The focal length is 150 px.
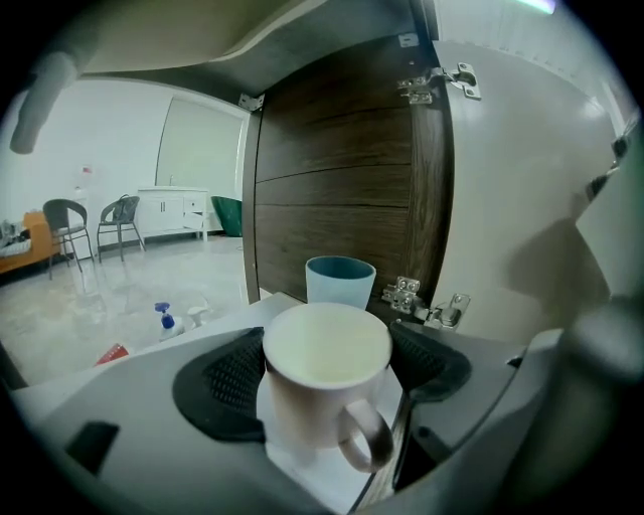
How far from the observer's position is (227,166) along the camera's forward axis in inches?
99.14

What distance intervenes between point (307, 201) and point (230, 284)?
85.1 cm

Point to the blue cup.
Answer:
(340,284)

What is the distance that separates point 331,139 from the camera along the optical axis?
0.221 m

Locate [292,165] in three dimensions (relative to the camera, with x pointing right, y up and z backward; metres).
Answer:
(-0.064, 0.180, -0.276)

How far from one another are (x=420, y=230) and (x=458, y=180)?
0.077 metres

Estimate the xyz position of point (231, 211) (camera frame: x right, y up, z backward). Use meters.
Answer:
(-1.482, 0.699, -2.179)

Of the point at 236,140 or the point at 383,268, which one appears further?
the point at 236,140

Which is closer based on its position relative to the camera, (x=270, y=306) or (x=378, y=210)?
(x=378, y=210)

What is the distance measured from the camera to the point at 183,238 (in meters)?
1.923

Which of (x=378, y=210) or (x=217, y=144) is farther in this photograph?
(x=217, y=144)

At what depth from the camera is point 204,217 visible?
1939mm

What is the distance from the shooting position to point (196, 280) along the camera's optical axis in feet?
2.762

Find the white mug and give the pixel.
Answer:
(313,406)

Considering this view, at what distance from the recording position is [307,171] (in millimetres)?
259

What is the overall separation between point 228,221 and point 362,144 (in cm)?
266.5

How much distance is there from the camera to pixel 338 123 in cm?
20.8

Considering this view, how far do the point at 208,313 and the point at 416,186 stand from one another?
848 millimetres

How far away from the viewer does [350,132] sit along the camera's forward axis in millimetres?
200
